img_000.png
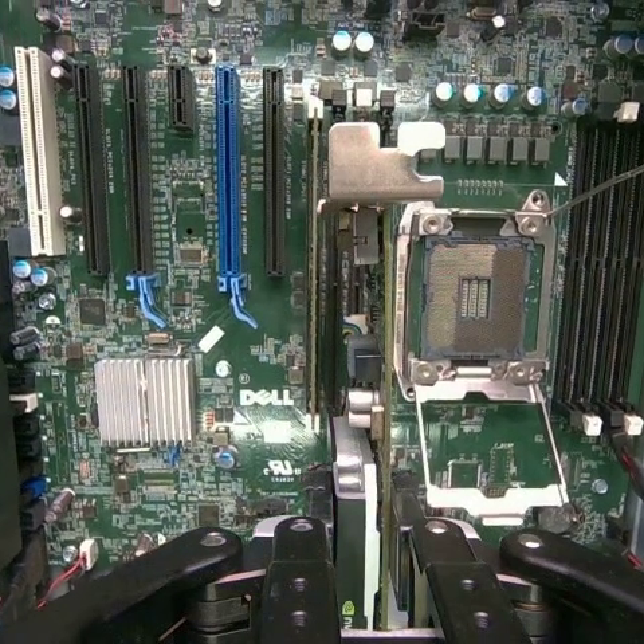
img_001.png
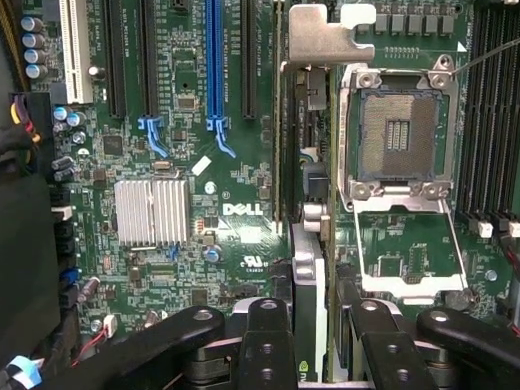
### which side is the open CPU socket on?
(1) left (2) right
(2)

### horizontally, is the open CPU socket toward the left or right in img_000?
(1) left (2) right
(2)

